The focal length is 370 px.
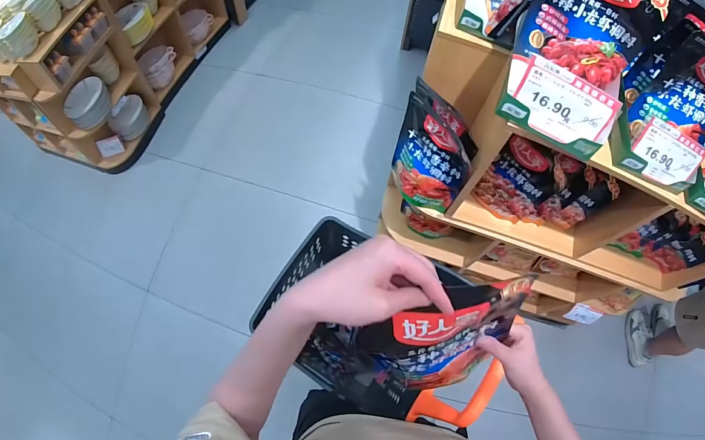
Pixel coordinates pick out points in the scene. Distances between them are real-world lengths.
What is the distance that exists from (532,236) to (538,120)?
1.475ft

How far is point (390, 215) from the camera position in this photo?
3.902 ft

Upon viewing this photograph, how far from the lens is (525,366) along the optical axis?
0.383 meters

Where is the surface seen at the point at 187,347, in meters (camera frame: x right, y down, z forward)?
(-0.695, 0.513, 1.371)

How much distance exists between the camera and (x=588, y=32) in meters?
0.415

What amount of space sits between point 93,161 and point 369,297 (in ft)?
6.489

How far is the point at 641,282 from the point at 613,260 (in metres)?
0.135

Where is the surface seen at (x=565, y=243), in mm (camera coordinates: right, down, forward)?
(533, 51, 823)

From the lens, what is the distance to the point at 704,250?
2.027 ft

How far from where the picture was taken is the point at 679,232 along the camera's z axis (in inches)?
25.19

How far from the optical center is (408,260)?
28.0 cm

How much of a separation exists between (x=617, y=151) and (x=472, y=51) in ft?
1.049

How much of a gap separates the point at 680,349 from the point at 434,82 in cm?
171.9

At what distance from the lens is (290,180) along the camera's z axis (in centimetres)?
170.0

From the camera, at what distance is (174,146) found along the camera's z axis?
1769 millimetres

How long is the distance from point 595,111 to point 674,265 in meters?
0.680

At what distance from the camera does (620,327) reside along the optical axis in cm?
145.2

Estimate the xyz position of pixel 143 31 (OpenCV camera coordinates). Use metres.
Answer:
(-1.013, -0.913, 1.403)
